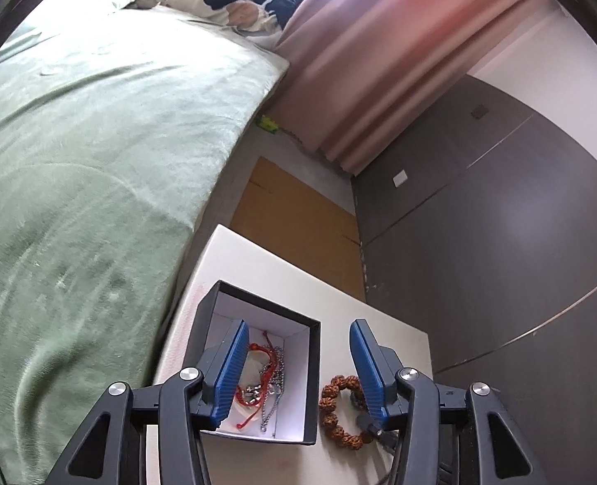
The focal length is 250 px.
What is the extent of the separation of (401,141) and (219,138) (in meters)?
1.338

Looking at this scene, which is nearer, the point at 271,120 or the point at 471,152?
the point at 471,152

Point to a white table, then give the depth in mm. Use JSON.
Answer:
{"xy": [279, 277], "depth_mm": 300}

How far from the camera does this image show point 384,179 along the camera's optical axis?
138.0 cm

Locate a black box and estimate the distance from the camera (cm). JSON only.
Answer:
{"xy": [314, 368], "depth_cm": 19.4}

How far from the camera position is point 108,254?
185mm

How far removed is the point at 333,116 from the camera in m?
1.323

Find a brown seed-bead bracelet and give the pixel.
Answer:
[331, 410]

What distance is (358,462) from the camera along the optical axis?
0.207 m

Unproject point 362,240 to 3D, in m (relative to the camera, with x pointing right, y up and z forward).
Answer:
(0.334, 0.014, 1.312)

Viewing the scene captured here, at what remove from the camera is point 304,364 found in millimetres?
205

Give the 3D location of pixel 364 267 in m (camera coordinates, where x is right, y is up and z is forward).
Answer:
(0.317, -0.121, 1.198)

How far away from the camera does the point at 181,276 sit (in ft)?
0.819

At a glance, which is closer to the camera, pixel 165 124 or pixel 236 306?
pixel 236 306

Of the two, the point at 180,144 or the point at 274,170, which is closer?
the point at 180,144

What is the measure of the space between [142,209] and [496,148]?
118.1 cm

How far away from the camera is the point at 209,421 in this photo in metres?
0.059

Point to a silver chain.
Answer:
(277, 379)

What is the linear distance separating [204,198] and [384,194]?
1185mm

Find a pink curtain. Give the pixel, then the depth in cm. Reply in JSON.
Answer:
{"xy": [378, 63], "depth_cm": 106.2}

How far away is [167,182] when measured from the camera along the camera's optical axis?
0.896 ft

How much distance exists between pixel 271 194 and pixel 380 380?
3.529ft

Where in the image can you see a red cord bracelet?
[256,379]
